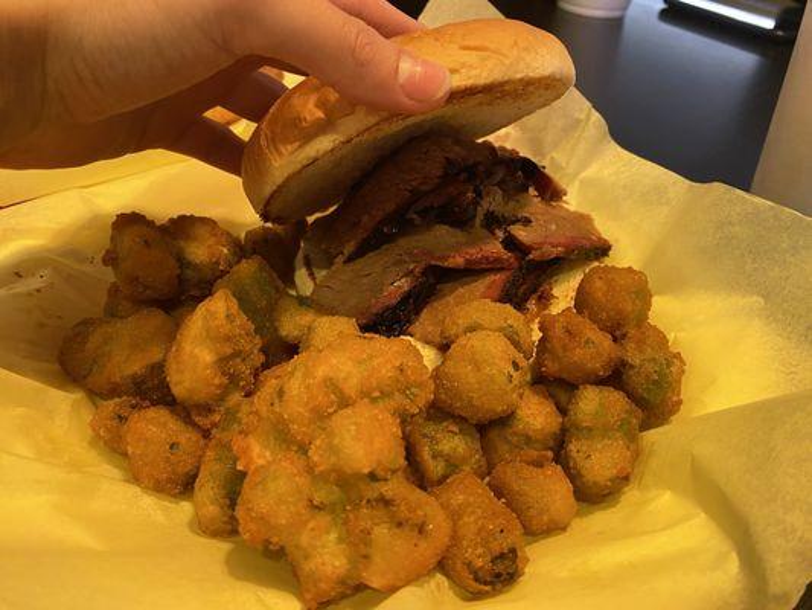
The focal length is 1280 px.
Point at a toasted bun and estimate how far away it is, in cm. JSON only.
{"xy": [361, 136], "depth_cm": 38.7}
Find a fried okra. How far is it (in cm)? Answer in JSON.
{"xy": [351, 382], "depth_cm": 34.7}
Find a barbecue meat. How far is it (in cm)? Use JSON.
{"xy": [404, 272], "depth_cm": 41.8}
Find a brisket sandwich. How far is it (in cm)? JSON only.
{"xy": [425, 182], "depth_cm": 41.4}
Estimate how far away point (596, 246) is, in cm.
45.2
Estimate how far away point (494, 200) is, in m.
0.44
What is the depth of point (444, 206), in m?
0.43
